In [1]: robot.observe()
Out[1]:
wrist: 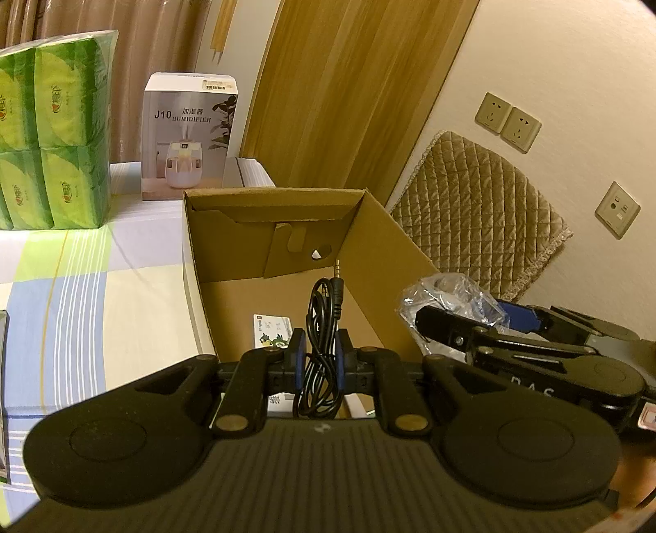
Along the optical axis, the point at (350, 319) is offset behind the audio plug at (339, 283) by 20.9 centimeters.
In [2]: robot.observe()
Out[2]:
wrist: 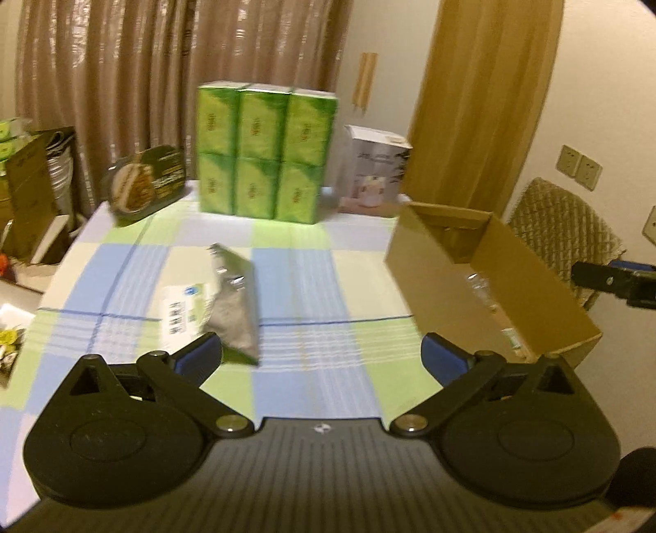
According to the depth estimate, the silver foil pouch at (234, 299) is 35.6 centimeters from the camera.
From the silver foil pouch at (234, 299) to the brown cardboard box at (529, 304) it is 47.4 centimeters.
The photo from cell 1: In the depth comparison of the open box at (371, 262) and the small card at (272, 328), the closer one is the small card.
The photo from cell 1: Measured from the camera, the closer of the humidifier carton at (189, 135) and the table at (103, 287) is the table.
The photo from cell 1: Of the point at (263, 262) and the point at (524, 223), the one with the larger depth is the point at (524, 223).
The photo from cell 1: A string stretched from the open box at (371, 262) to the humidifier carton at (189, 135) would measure 30.4 centimeters.
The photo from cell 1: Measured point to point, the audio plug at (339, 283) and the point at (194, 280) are 10.3 centimeters apart.
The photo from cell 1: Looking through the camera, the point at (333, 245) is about 40.4 centimeters away.
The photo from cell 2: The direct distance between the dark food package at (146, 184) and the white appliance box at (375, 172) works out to 48.1 centimeters.
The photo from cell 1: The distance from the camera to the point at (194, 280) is 20.0 centimeters.
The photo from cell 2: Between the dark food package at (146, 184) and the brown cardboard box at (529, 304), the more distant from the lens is the dark food package.
